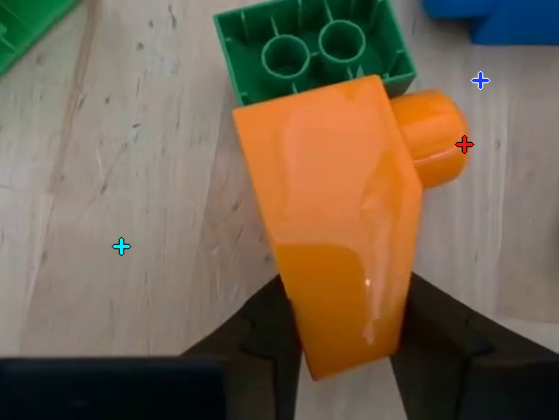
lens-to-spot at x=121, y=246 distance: 12 centimeters
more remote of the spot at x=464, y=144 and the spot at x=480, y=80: the spot at x=480, y=80
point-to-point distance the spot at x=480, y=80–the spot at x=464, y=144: 5 centimeters
